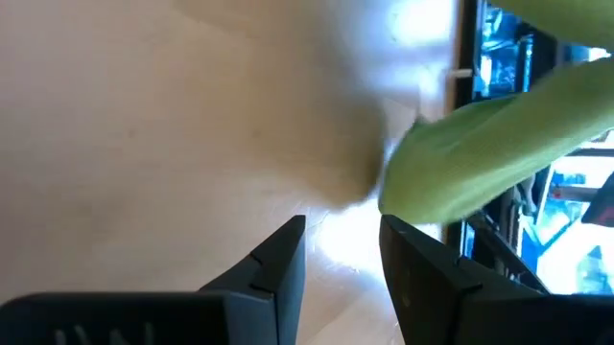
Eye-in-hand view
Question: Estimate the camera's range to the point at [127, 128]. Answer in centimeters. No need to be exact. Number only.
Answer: 8

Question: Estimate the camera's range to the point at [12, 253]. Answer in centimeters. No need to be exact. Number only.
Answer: 7

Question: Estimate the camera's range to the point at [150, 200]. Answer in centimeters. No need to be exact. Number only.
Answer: 9

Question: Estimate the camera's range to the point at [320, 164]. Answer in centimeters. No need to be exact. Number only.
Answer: 16

